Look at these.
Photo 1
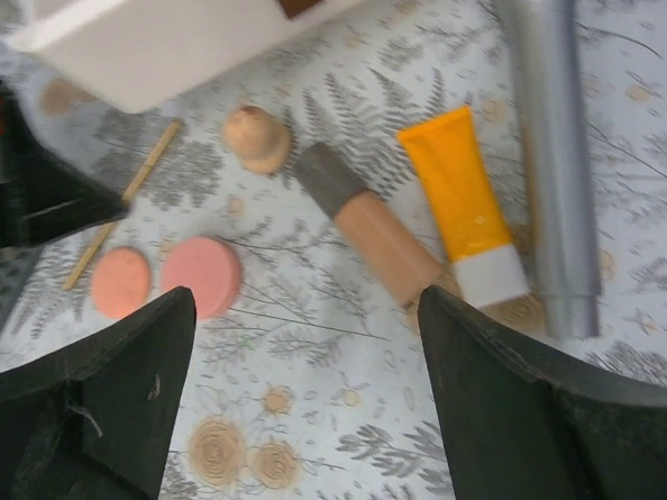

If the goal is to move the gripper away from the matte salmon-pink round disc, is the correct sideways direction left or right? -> Right.
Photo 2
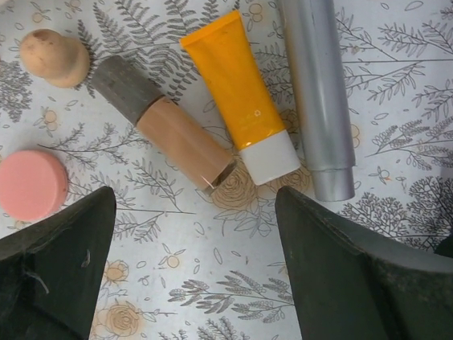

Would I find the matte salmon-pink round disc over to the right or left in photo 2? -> Left.
